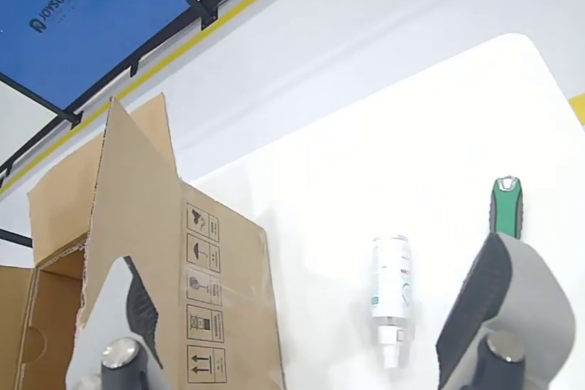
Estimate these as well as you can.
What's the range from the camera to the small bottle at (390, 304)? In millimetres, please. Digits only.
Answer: 336
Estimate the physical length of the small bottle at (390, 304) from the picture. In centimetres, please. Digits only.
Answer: 12.8
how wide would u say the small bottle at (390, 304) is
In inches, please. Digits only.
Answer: 1.5
